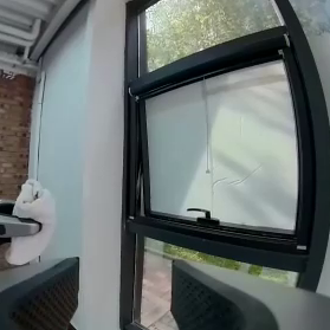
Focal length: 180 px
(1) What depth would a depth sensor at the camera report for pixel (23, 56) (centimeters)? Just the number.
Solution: 135.8
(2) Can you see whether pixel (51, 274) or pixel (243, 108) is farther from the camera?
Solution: pixel (243, 108)
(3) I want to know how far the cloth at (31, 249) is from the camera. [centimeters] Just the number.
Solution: 22.9
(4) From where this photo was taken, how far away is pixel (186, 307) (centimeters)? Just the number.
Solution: 7.5
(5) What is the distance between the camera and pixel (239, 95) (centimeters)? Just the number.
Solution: 56.3
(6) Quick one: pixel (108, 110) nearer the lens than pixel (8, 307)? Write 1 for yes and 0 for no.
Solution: 0
